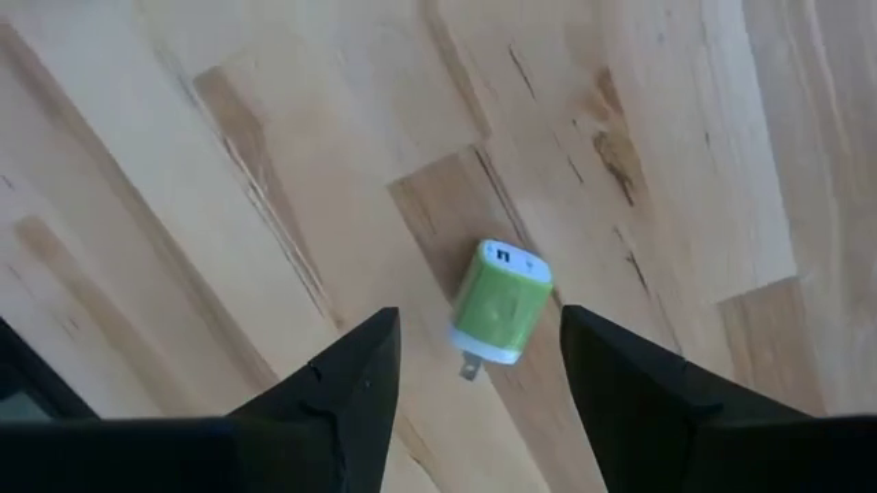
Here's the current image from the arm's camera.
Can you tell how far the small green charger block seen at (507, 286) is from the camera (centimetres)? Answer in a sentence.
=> The camera sees the small green charger block seen at (507, 286) at a depth of 15.0 centimeters.
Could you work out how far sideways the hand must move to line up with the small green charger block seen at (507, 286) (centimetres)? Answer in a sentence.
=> Centering the tool tip on the small green charger block seen at (507, 286) calls for a sideways translation of 1.0 centimeters right.
